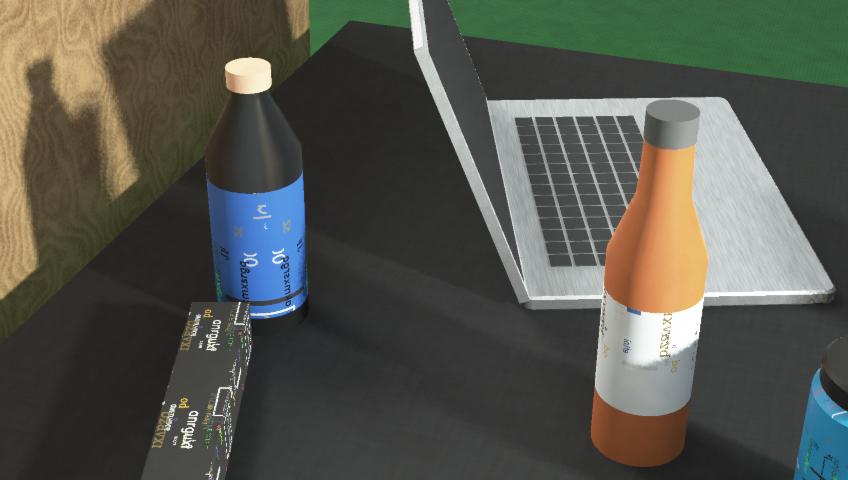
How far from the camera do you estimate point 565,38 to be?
3.105 metres

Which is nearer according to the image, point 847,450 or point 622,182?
point 847,450

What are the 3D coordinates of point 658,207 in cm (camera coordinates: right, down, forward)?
(13.3, -1.8, 76.7)

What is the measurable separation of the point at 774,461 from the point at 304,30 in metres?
0.847

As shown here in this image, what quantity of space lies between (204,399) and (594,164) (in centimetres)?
46.7

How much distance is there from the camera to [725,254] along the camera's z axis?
1.044m

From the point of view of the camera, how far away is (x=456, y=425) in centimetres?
87.9

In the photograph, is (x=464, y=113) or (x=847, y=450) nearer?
(x=847, y=450)

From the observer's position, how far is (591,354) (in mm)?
949

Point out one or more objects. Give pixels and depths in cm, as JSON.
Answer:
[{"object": "bottle", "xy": [652, 300], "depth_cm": 78.2}]

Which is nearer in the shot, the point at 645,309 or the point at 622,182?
the point at 645,309

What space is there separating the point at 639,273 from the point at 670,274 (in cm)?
1.8

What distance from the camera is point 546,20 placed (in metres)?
3.202

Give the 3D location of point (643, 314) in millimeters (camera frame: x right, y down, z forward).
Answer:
(128, 44, 788)

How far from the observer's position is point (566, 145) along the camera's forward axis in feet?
3.948

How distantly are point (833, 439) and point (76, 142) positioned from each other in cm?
66.2

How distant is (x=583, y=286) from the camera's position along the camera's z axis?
100.3 cm

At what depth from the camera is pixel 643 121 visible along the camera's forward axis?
1.249m
